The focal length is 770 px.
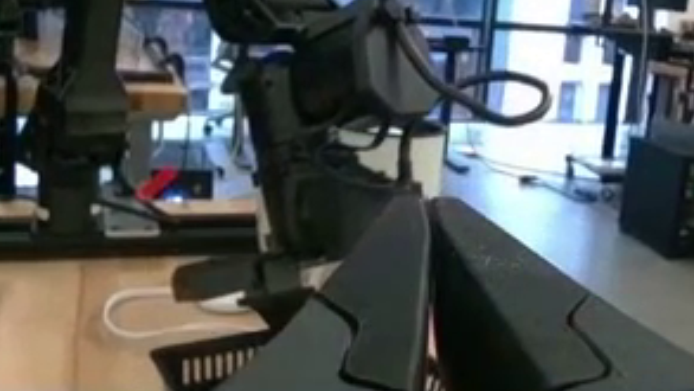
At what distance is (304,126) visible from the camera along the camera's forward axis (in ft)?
1.534

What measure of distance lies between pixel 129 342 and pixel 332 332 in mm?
549

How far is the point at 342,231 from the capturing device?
459 millimetres

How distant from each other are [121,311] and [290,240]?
231mm

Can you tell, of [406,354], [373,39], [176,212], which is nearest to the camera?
[406,354]

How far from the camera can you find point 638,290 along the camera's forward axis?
2.967m

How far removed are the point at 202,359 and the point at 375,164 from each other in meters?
0.156

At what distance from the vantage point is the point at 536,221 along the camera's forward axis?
371.6 cm

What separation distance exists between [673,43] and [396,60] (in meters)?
3.754

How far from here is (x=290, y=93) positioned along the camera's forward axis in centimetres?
47.2

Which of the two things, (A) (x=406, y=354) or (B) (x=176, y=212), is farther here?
(B) (x=176, y=212)

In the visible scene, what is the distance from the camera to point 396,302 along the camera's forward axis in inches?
2.96

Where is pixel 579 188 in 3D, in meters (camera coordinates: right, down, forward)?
(1.270, -0.045, 4.200)

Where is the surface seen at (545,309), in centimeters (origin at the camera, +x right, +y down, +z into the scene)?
(1.9, 1.0, 7.3)

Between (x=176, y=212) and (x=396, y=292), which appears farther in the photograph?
(x=176, y=212)

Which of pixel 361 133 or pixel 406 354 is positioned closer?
pixel 406 354

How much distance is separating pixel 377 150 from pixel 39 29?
1.477 metres

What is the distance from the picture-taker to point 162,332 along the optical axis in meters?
0.604

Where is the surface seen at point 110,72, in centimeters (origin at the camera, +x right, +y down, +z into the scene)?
(-21.5, -11.3, 70.0)

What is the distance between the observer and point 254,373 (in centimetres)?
6.4

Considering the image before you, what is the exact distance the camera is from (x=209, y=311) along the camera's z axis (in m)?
0.646

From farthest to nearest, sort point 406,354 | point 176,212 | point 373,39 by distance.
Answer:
point 176,212, point 373,39, point 406,354

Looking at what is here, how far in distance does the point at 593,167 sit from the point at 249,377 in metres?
4.351
